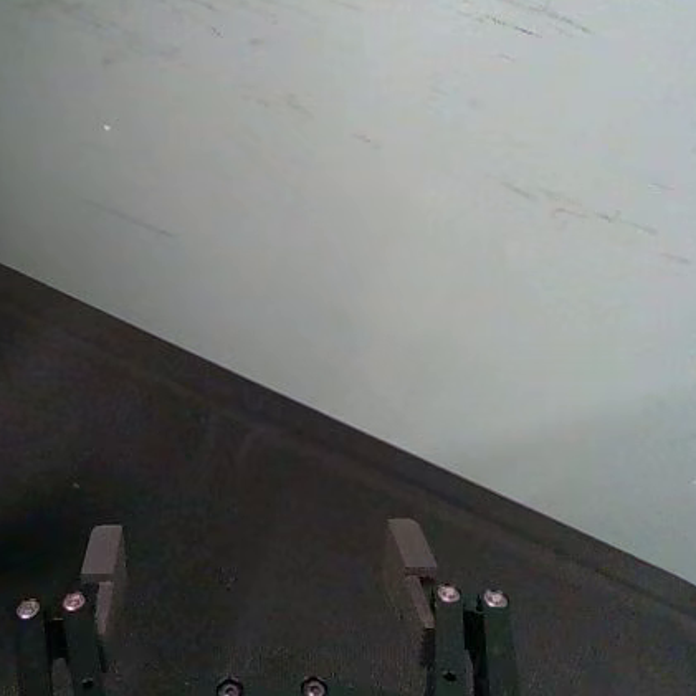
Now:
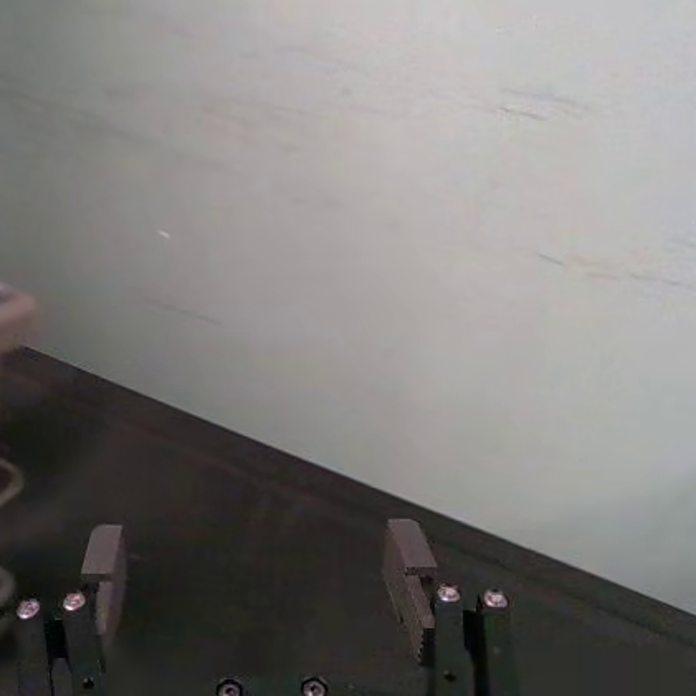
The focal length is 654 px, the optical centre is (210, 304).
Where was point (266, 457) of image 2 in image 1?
[215, 376]
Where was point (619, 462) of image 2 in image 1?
[553, 402]
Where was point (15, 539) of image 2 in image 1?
out of view
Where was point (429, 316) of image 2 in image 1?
[385, 241]
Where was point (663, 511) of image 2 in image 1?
[587, 452]
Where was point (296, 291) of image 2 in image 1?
[248, 203]
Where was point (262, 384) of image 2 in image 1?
[201, 300]
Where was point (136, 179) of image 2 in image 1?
[79, 60]
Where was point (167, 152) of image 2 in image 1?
[117, 32]
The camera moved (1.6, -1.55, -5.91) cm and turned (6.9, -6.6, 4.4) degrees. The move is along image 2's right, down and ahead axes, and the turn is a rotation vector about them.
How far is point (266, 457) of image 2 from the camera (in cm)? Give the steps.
Same point in image 1: (215, 376)
Lens distortion: small
Without the rotation = (215, 376) rotated by (-6.9, 6.6, -4.4) degrees = (300, 455)
Disparity in x = 300 - 266 = 34 px
Pixels from centre = 300 - 210 = 90 px
Depth = (focal length * move right - pixels from centre * move ahead) / disparity = (654 * 1.6 - 90 * (-5.91)) / 34 = (1046.4 - (-531.9)) / 34 = 1578.3 / 34 = 46.4 cm
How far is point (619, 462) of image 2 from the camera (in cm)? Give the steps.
Same point in image 1: (553, 402)
Lens distortion: small
Without the rotation = (553, 402) rotated by (-6.9, 6.6, -4.4) degrees = (676, 462)
Disparity in x = 676 - 619 = 57 px
Pixels from centre = 676 - 210 = 466 px
Depth = (focal length * move right - pixels from centre * move ahead) / disparity = (654 * 1.6 - 466 * (-5.91)) / 57 = (1046.4 - (-2754.06)) / 57 = 3800.46 / 57 = 66.7 cm
